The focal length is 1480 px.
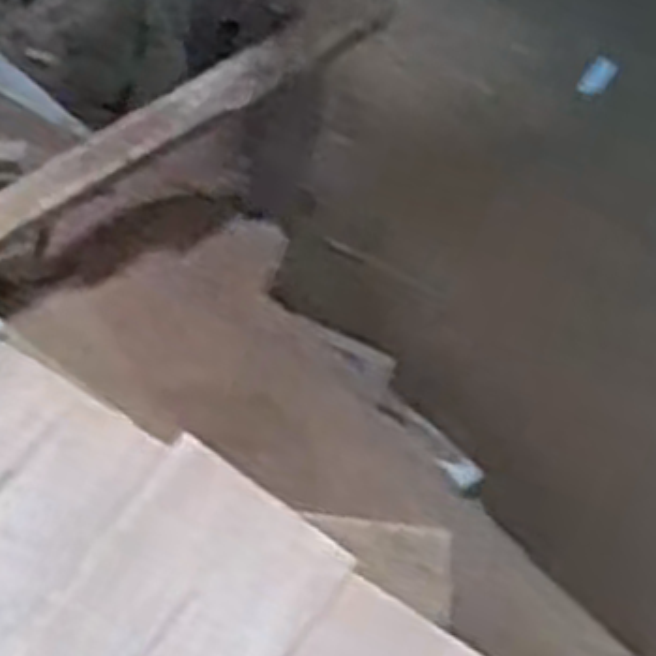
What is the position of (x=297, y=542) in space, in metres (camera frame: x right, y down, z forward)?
(-0.018, 0.123, 0.868)

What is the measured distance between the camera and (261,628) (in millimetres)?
840

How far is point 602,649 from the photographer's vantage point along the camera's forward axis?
54.32 inches

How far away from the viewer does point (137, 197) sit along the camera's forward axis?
1.350 m

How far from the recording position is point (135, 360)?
133.7 centimetres

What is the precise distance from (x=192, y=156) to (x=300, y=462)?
31.0 centimetres

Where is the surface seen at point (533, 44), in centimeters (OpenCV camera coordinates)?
(31.8, -44.0, 229.3)

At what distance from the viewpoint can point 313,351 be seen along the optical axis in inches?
55.58

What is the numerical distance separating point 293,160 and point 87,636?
743mm

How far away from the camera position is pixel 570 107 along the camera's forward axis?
2228mm

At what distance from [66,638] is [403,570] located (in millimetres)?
261

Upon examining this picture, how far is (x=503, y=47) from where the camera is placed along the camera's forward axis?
2297mm

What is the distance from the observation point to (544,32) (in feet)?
7.540

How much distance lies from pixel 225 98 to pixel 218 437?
0.307 meters

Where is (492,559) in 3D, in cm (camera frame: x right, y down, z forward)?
(14.6, 20.6, 136.7)

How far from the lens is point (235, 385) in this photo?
1371 mm
